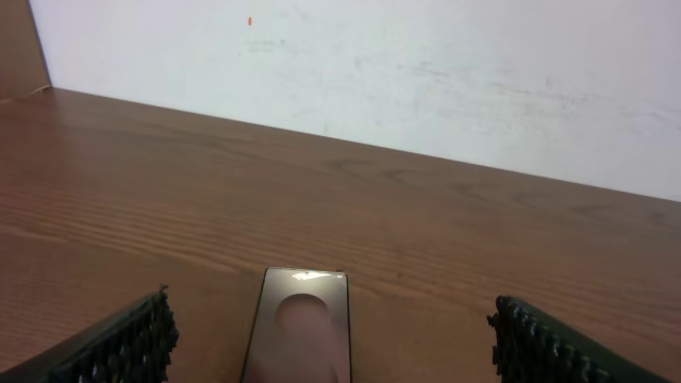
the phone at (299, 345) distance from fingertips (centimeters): 19.2
